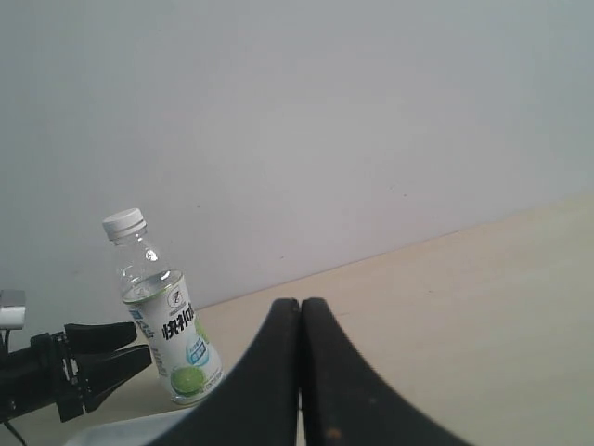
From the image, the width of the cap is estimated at 3 cm.
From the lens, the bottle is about 47 cm away.
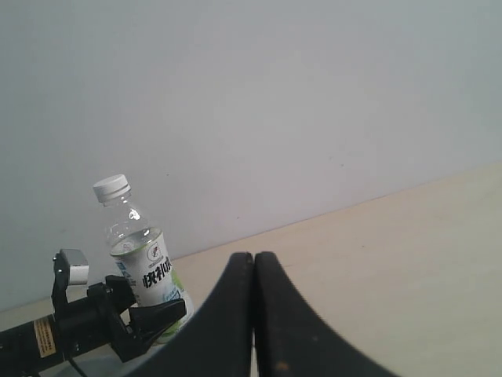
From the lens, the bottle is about 47 cm away.
